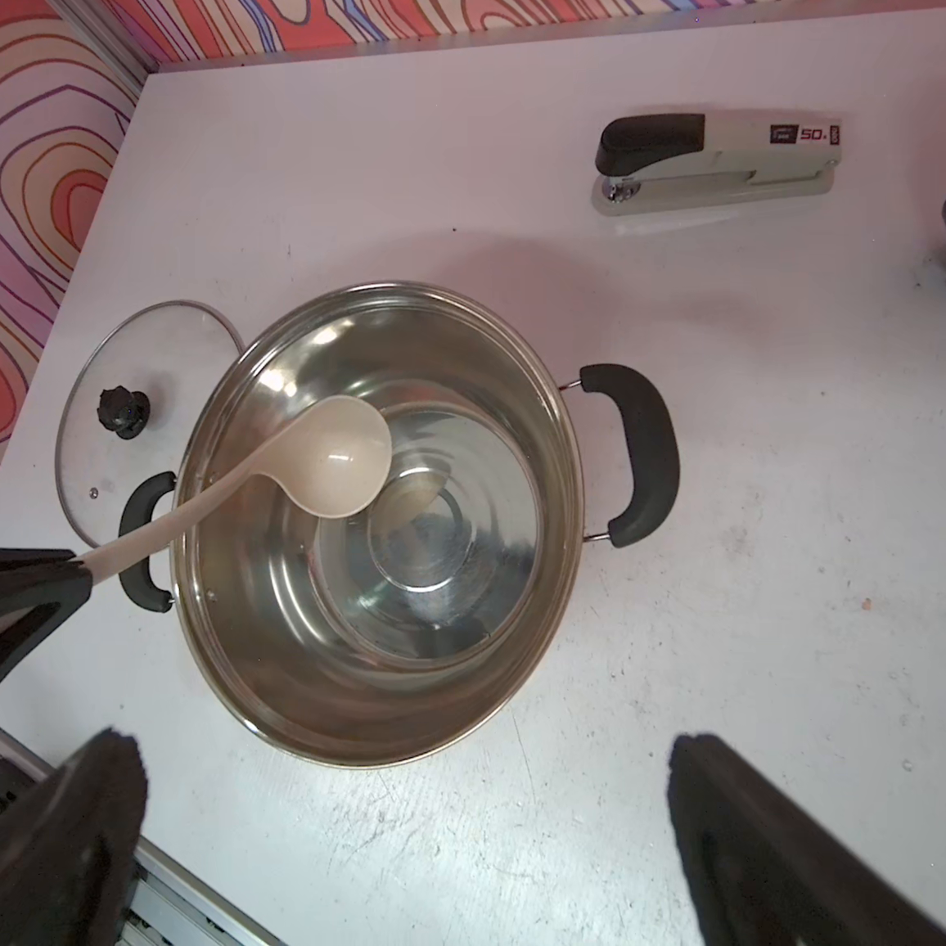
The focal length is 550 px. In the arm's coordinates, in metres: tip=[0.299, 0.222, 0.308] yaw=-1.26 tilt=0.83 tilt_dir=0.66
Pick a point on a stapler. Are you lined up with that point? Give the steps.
Stapler: at (668, 159)
Where the gripper would land if lowered straight down: (574, 673)
Gap right in the image ≈ 0.089 m
Gap up in the image ≈ 0.310 m
Image right, in the arm's axes = (cos(yaw), sin(yaw)) = (cos(-1.26), sin(-1.26)) = (0.306, -0.952)
Image up, in the arm's axes = (-sin(yaw), cos(yaw)) = (0.952, 0.306)
Move = gap right * image right + gap up * image up = 0.089 * (0.306, -0.952) + 0.310 * (0.952, 0.306) = (0.322, 0.010) m
Target = tip + move = (0.299, 0.222) + (0.322, 0.010) = (0.621, 0.232) m
Distance to move = sqrt(0.322^2 + 0.010^2) = 0.322 m
Lined up (within 0.02 m)? 0.322 >= 0.02, so no
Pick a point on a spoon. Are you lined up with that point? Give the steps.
Spoon: at (324, 457)
Where the gripper would land if lowered straight down: (574, 673)
Gap right in the image ≈ -0.151 m
Gap up in the image ≈ 0.131 m
Image right, in the arm's axes = (cos(yaw), sin(yaw)) = (cos(-1.26), sin(-1.26)) = (0.306, -0.952)
Image up, in the arm's axes = (-sin(yaw), cos(yaw)) = (0.952, 0.306)
Move = gap right * image right + gap up * image up = -0.151 * (0.306, -0.952) + 0.131 * (0.952, 0.306) = (0.079, 0.184) m
Target = tip + move = (0.299, 0.222) + (0.079, 0.184) = (0.378, 0.406) m
Distance to move = sqrt(0.079^2 + 0.184^2) = 0.200 m
Lined up (within 0.02 m)? 0.200 >= 0.02, so no
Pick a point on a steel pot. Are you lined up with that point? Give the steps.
Steel pot: at (373, 627)
Where the gripper would land if lowered straight down: (574, 673)
Gap right in the image ≈ -0.145 m
Gap up in the image ≈ 0.027 m
Image right, in the arm's axes = (cos(yaw), sin(yaw)) = (cos(-1.26), sin(-1.26)) = (0.306, -0.952)
Image up, in the arm's axes = (-sin(yaw), cos(yaw)) = (0.952, 0.306)
Move = gap right * image right + gap up * image up = -0.145 * (0.306, -0.952) + 0.027 * (0.952, 0.306) = (-0.019, 0.146) m
Target = tip + move = (0.299, 0.222) + (-0.019, 0.146) = (0.280, 0.368) m
Distance to move = sqrt((-0.019)^2 + 0.146^2) = 0.147 m
Lined up (within 0.02 m)? 0.147 >= 0.02, so no
